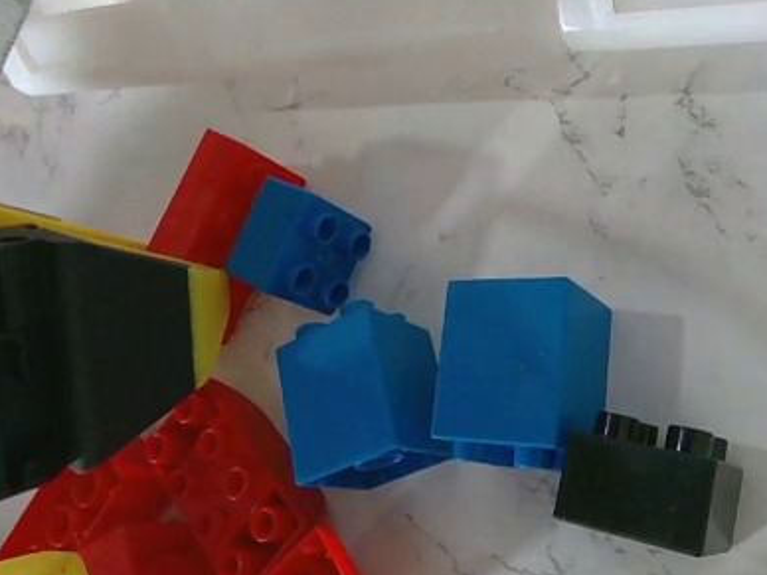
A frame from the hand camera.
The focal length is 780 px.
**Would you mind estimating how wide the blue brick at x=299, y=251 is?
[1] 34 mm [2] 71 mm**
1

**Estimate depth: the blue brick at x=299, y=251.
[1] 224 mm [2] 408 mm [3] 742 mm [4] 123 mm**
1

